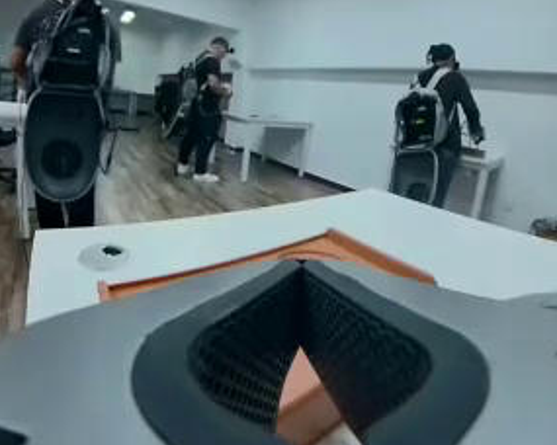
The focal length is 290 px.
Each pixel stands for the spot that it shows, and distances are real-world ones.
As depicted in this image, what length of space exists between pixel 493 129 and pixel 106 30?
111.30 inches

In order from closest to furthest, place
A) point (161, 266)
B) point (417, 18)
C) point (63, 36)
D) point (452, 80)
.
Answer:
point (161, 266) → point (63, 36) → point (452, 80) → point (417, 18)

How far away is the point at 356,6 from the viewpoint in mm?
2656

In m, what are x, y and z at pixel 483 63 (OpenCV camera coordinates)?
(1.769, -1.229, 1.914)

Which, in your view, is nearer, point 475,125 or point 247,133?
point 475,125

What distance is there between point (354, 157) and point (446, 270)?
3.034 m

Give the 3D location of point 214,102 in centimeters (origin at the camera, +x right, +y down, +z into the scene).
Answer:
(-71.0, -124.1, 293.6)

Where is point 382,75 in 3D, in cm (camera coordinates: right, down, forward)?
(111.7, -151.6, 274.2)

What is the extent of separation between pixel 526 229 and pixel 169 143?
4909 millimetres

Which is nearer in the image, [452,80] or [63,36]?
[63,36]

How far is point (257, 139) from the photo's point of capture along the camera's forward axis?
15.175 feet

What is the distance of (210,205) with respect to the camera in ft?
8.556

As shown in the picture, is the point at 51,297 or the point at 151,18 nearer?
the point at 51,297

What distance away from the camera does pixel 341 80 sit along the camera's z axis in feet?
10.403

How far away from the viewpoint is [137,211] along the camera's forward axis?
2268mm

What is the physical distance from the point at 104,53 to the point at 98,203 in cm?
149.1

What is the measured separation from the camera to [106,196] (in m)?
2.413

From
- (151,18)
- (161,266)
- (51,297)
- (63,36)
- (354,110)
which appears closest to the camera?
(51,297)

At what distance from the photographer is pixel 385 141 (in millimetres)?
2934

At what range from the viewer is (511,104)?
6.223 feet

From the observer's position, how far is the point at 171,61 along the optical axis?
526.9cm

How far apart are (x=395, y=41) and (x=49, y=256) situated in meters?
3.180

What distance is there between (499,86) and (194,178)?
315.3cm
